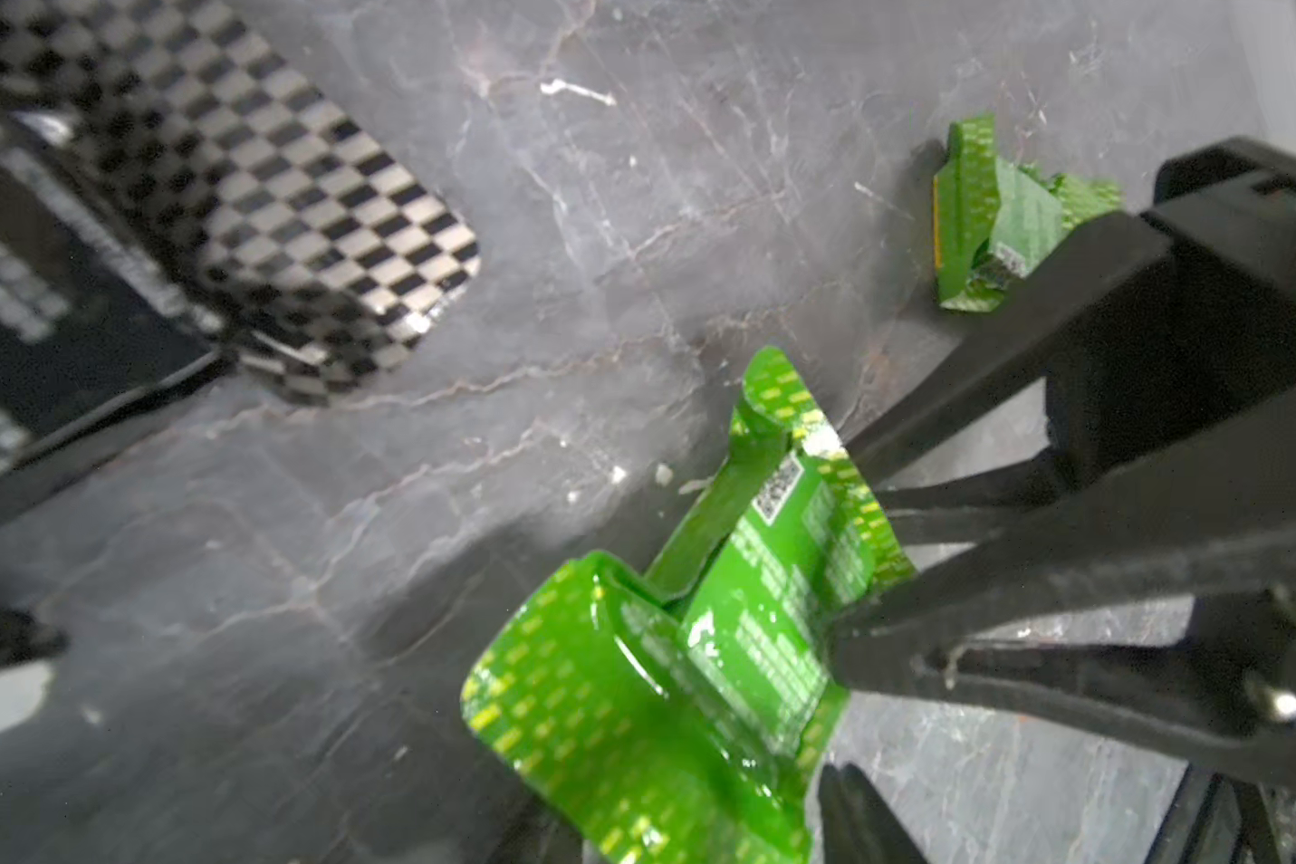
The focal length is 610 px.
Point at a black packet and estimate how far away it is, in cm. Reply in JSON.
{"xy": [118, 209], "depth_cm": 6.6}
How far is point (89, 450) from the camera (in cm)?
6.2
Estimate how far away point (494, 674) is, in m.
0.077
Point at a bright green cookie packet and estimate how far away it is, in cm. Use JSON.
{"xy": [684, 690], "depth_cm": 9.0}
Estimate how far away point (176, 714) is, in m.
0.074
